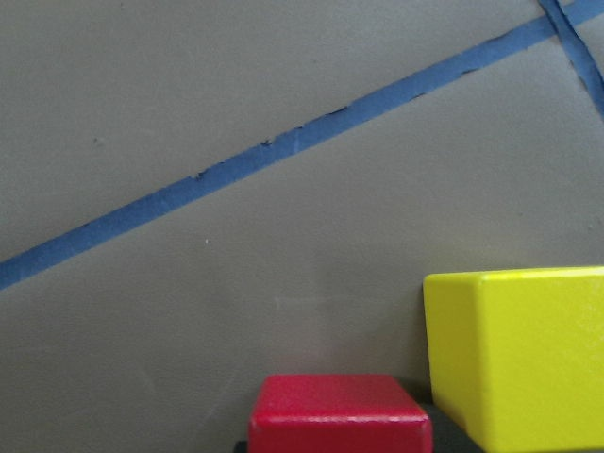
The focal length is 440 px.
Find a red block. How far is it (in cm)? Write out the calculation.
Position in the image: (305, 412)
Edge pixels: (252, 413), (425, 413)
Apparent span = 425 - 252 = 173 px
Real span ≈ 4.8 cm
Depth = focal length × real span / apparent span = 440 × 4.8 / 173 = 12.2 cm
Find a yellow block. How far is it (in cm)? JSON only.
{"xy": [516, 335], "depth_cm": 12.0}
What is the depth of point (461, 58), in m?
0.182
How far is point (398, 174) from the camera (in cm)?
17.6
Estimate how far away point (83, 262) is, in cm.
16.9
